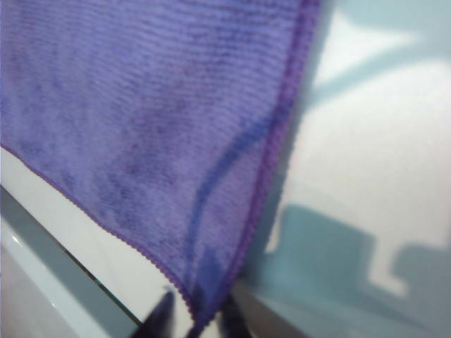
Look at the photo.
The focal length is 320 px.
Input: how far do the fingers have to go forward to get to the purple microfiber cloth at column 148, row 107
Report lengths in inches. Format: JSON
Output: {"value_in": 1.2}
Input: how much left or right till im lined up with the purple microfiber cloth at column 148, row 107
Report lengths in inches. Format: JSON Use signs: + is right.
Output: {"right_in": -0.6}
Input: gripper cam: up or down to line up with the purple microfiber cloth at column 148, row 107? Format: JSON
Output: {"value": "up"}
